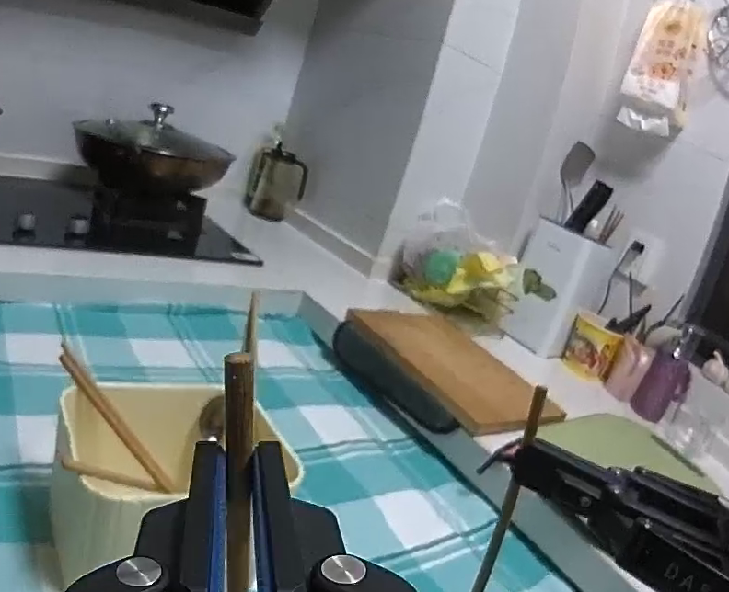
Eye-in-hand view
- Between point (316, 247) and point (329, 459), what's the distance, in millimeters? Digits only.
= 709
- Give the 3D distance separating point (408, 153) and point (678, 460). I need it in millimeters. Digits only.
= 754
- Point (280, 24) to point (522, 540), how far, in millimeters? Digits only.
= 1264
